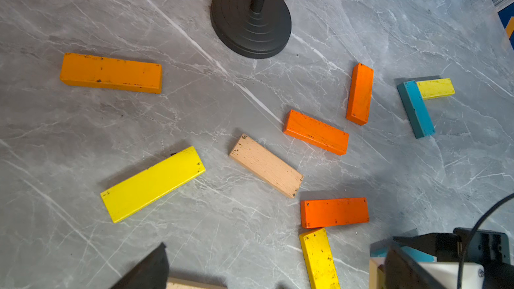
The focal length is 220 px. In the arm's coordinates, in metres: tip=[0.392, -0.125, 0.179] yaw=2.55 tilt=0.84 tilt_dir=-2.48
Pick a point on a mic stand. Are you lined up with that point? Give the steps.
Mic stand: at (252, 20)
Going straight down, the gripper lands at: (229, 229)
Offset right in the picture ≈ 0.010 m
Offset up in the picture ≈ 0.244 m
Picture right, in the arm's axes = (cos(yaw), sin(yaw)) = (cos(2.55), sin(2.55)) = (-0.830, 0.558)
Picture up, in the arm's axes = (-sin(yaw), cos(yaw)) = (-0.558, -0.830)
Move = offset right * picture right + offset up * picture up = 0.010 * (-0.830, 0.558) + 0.244 * (-0.558, -0.830) = (-0.144, -0.197) m
Target = tip + move = (0.392, -0.125) + (-0.144, -0.197) = (0.248, -0.322) m
Length of the move = sqrt((-0.144)^2 + (-0.197)^2) = 0.244 m
Lined up (within 0.02 m)? 0.244 >= 0.02, so no
